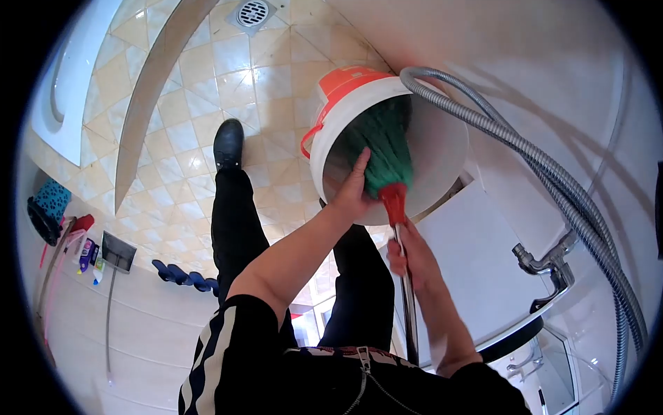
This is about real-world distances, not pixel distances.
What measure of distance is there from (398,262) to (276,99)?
0.53 metres

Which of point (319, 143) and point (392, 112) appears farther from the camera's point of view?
point (392, 112)

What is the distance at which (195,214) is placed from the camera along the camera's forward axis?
753 millimetres

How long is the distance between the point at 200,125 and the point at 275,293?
21.72 inches

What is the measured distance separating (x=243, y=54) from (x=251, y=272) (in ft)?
1.72

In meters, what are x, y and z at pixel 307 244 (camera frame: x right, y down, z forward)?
(-0.036, 0.054, 0.318)

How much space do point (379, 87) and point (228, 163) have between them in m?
0.48

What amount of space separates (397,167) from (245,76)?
1.528 ft

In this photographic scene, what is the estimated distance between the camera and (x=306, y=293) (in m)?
1.97

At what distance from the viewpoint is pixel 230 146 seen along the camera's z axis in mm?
565

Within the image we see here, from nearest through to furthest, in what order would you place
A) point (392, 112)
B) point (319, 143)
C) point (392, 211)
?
point (319, 143), point (392, 211), point (392, 112)

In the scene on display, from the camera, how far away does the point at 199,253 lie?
94.6 centimetres

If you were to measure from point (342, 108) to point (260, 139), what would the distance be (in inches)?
16.28

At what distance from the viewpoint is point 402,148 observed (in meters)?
0.41

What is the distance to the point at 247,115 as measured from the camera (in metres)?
0.56

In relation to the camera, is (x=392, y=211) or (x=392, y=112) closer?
(x=392, y=211)

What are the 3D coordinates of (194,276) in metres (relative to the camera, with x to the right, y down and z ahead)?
(-0.842, 0.414, 1.069)

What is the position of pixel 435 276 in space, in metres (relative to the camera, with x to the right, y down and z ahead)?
(0.174, 0.116, 0.320)

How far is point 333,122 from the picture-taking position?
0.998 ft

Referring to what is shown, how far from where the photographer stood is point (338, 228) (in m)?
0.36

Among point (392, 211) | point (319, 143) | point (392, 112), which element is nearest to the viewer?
point (319, 143)

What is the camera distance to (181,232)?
814mm
